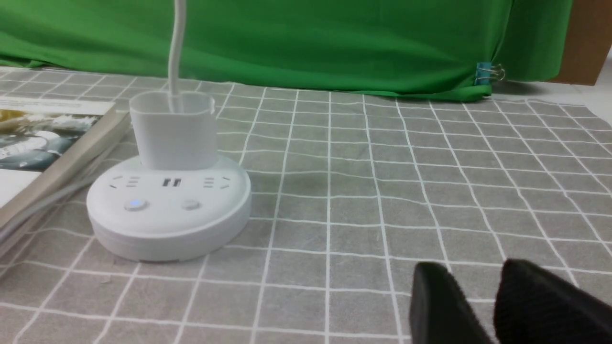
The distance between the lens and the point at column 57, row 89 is 23.4 inches.
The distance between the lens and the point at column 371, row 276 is 13.5 inches.
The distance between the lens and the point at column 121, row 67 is 25.7 inches.
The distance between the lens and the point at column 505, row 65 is 25.6 inches.
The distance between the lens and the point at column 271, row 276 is 13.2 inches.
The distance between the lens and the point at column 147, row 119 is 14.3 inches.
